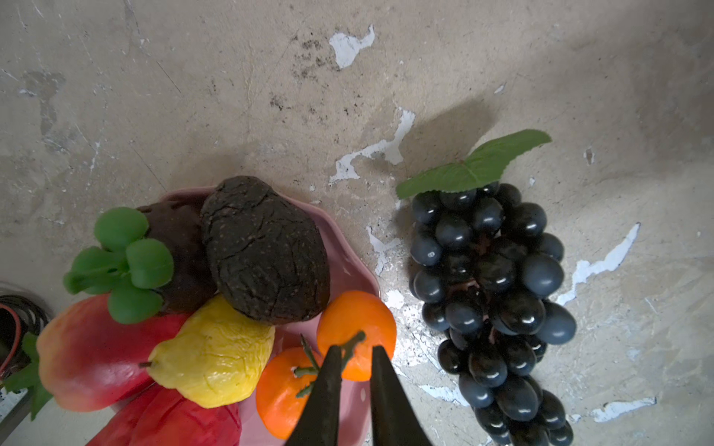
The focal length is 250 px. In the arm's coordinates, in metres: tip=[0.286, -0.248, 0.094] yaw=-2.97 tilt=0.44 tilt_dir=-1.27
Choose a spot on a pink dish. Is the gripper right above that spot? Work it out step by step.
Pink dish: at (350, 276)
Spot straight below the gripper: (358, 331)
Offset right in the picture ~ -0.008 m
Offset up in the picture ~ 0.015 m
Picture right, in the arm's axes = (cos(yaw), sin(yaw)) = (cos(-2.97), sin(-2.97)) = (-0.985, -0.171)
Picture up, in the arm's axes = (-sin(yaw), cos(yaw)) = (0.171, -0.985)
Move = offset right * picture right + offset up * picture up = -0.008 * (-0.985, -0.171) + 0.015 * (0.171, -0.985) = (0.010, -0.013) m
Target = tip + move = (0.286, -0.248) + (0.010, -0.013) = (0.296, -0.261) m
Length of the move = sqrt(0.010**2 + (-0.013)**2) = 0.016 m
Lined up (within 0.02 m)? 0.016 < 0.02, so yes
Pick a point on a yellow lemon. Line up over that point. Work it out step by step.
Yellow lemon: at (212, 361)
Spot straight below the gripper: (358, 331)
Offset right in the picture ~ -0.071 m
Offset up in the picture ~ -0.014 m
Picture right, in the arm's axes = (cos(yaw), sin(yaw)) = (cos(-2.97), sin(-2.97)) = (-0.985, -0.171)
Picture up, in the arm's axes = (-sin(yaw), cos(yaw)) = (0.171, -0.985)
Move = offset right * picture right + offset up * picture up = -0.071 * (-0.985, -0.171) + (-0.014) * (0.171, -0.985) = (0.068, 0.026) m
Target = tip + move = (0.286, -0.248) + (0.068, 0.026) = (0.354, -0.222) m
Length of the move = sqrt(0.068**2 + 0.026**2) = 0.073 m
Lined up already (within 0.02 m)? 0.073 >= 0.02, so no
